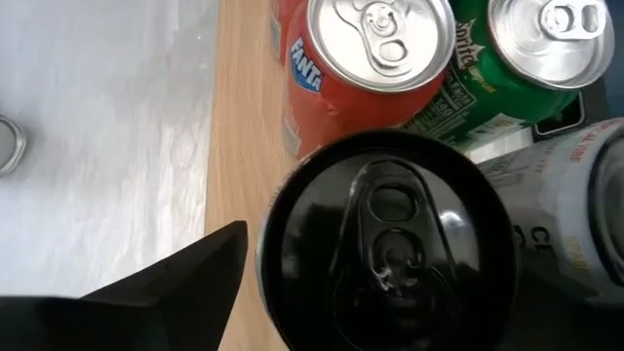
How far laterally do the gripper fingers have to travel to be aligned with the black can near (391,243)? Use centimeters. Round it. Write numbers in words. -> right by one centimetre
